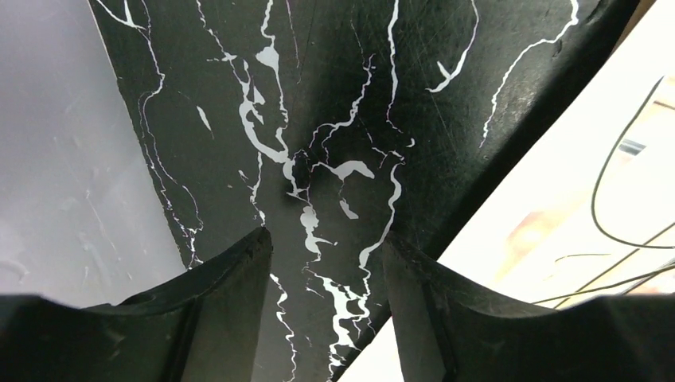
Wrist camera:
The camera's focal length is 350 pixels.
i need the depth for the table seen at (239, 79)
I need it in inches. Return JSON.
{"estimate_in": 4.8}
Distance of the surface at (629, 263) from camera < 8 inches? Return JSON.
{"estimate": true}
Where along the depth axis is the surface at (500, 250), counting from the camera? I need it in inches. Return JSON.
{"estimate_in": 5.4}
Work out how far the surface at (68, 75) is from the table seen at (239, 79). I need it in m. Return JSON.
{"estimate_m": 0.069}
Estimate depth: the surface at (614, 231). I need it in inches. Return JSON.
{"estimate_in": 4.7}
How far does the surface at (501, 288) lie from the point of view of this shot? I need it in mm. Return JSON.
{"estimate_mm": 150}
